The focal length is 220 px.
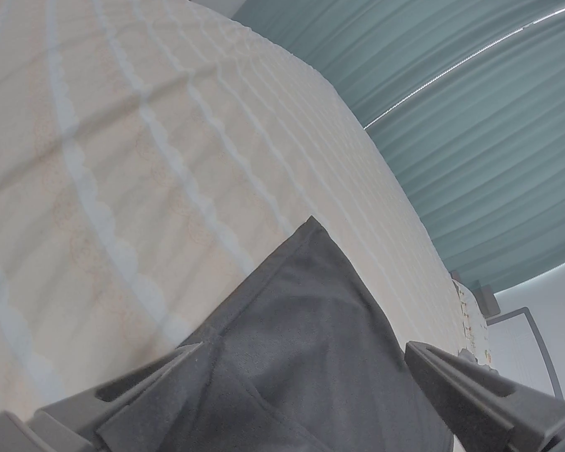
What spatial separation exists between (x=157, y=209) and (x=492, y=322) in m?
1.98

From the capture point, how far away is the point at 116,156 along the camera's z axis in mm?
141

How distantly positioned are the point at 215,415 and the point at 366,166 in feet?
2.43

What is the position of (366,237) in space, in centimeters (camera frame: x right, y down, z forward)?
(16.0, 2.1, 39.3)

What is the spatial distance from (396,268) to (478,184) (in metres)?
1.36

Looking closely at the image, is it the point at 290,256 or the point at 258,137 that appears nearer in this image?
the point at 290,256

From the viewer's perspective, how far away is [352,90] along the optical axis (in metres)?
1.38

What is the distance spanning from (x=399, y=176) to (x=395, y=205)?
877 millimetres

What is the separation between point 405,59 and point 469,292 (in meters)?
1.62

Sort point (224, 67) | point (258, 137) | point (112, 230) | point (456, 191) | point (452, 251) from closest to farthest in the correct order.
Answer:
1. point (112, 230)
2. point (258, 137)
3. point (224, 67)
4. point (456, 191)
5. point (452, 251)

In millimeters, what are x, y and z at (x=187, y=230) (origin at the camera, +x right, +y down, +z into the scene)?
(-73, 3, 159)

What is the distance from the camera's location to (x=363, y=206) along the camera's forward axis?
45.7 cm

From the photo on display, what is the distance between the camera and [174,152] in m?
0.18

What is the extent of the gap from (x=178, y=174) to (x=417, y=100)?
5.347 feet

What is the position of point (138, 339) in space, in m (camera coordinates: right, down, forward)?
(-0.085, 0.063, 0.103)

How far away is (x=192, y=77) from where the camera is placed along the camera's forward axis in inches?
9.61

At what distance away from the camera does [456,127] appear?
3.637 feet

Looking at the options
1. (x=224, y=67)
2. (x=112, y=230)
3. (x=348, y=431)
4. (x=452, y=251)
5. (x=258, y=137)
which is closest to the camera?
(x=112, y=230)

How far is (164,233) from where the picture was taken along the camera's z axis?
0.14 meters

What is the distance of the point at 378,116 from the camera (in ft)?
4.46

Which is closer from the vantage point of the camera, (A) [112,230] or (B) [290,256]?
(A) [112,230]

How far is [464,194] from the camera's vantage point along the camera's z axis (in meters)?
1.22
